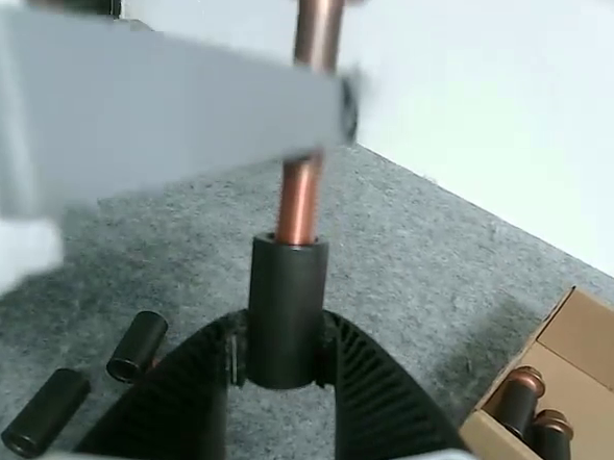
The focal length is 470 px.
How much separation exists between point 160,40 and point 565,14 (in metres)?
0.41

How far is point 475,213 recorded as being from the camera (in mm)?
451

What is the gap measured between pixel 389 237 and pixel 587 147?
18.6 centimetres

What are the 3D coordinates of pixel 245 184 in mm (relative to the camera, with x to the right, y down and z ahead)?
(-52, -38, 396)

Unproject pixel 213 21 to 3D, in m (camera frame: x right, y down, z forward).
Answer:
(-0.117, -0.260, 0.589)

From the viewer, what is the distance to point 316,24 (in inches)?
4.60

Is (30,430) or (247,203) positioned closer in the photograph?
(30,430)

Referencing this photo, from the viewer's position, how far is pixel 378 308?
1.022 ft

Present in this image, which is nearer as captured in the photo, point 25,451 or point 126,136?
point 126,136

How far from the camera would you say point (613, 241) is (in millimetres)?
409

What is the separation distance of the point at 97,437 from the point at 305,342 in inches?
2.08

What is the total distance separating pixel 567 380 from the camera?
0.973 feet

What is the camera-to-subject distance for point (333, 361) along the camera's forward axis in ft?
0.37

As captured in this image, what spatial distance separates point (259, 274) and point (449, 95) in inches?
15.34

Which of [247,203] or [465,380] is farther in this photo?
[247,203]

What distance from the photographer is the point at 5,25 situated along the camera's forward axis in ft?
0.15

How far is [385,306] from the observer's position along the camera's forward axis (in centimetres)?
31.5
